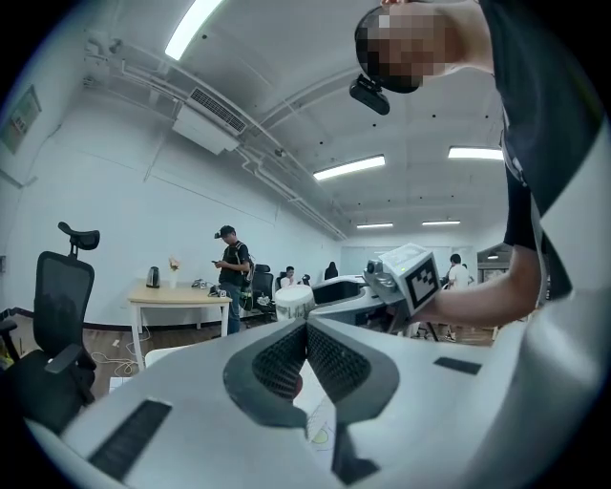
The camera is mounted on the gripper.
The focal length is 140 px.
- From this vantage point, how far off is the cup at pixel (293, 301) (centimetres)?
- That's 17.8 centimetres.
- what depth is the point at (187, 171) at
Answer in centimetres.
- That's 180.7 centimetres.
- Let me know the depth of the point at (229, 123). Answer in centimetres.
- It's about 150.6 centimetres away.
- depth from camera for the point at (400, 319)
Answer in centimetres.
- Around 16.7 centimetres.
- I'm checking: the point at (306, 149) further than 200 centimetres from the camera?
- Yep.
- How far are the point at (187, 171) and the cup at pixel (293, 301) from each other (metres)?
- It comes to 2.802 metres.
